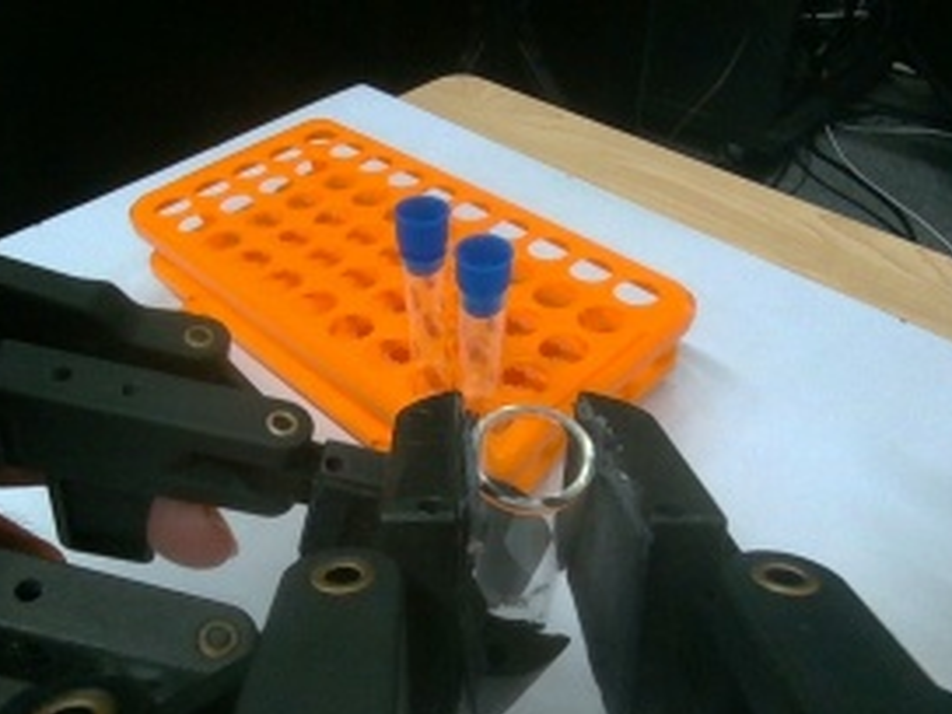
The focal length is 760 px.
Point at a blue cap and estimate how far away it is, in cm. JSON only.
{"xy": [484, 253], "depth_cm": 20.7}
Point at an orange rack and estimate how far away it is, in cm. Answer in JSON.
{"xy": [267, 229], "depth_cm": 34.4}
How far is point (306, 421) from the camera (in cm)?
12.2
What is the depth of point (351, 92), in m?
0.544
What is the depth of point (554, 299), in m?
0.306
